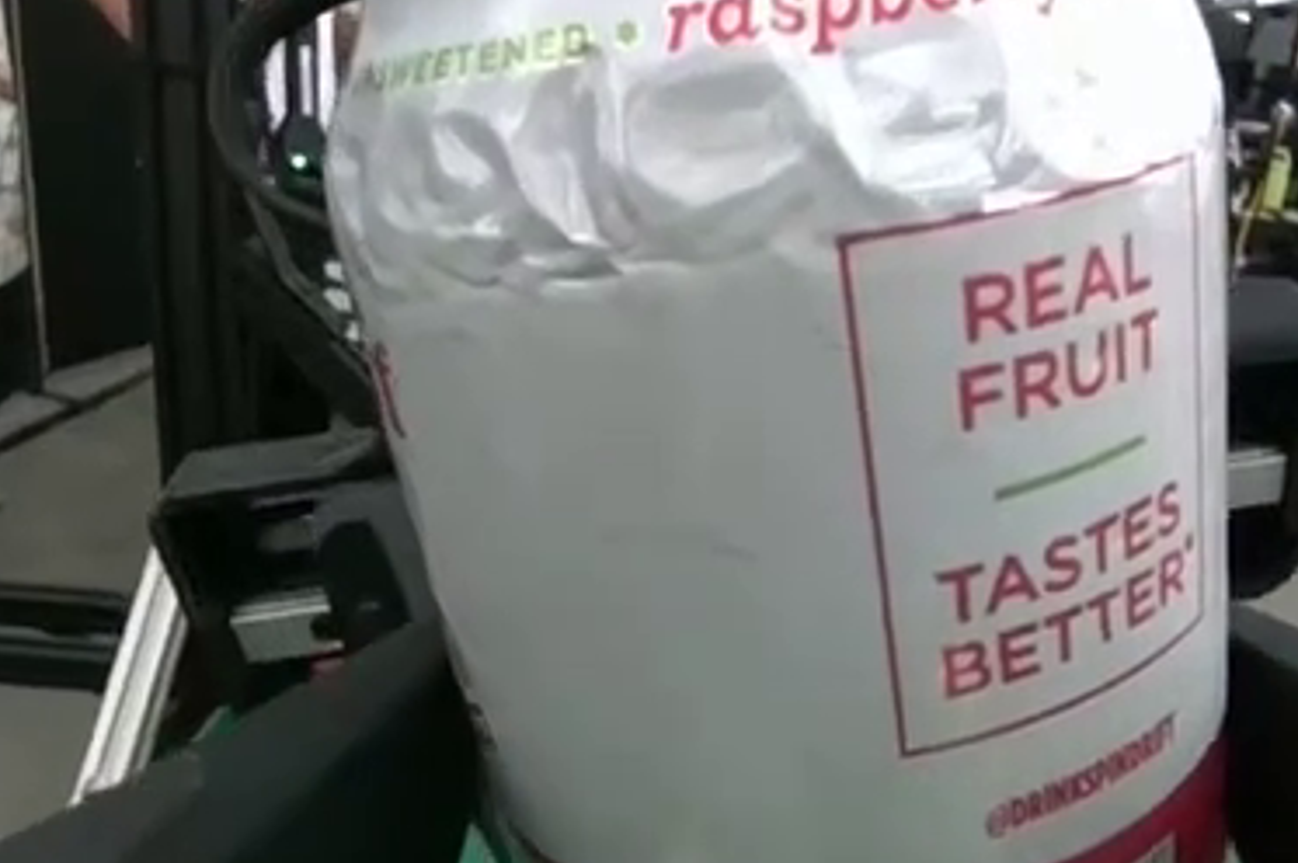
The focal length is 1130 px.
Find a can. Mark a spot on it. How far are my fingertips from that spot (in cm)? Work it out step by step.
Where the fingertips would meet: pixel (866, 664), depth ~ 10.9 cm
Can: pixel (833, 478), depth ~ 7.0 cm
Ahead = object depth - fingertip depth = 7.0 - 10.9 = -3.9 cm
Right of the fingertips ~ -0.6 cm
Down from the fingertips ~ -1.8 cm
Straight-line distance = sqrt(ahead**2 + right**2 + down**2) = sqrt((-3.9)**2 + (-0.6)**2 + (-1.8)**2) = 4.3 cm
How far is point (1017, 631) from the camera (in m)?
0.075
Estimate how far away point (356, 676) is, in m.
0.085
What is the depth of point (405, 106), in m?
0.071
